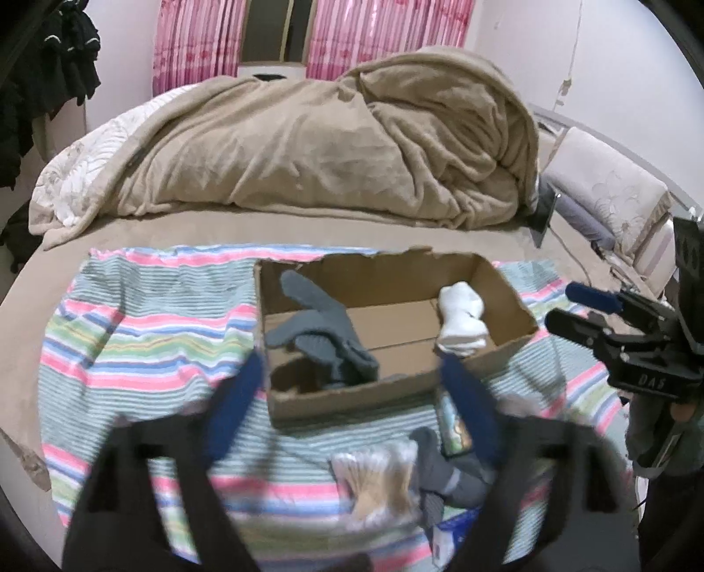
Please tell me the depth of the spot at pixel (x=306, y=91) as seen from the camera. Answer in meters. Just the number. 0.539
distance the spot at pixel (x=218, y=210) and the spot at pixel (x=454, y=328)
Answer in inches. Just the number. 16.8
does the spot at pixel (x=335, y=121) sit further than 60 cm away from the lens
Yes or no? No
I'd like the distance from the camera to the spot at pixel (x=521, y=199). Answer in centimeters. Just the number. 63.9
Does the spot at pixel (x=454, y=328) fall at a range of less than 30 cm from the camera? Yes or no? Yes
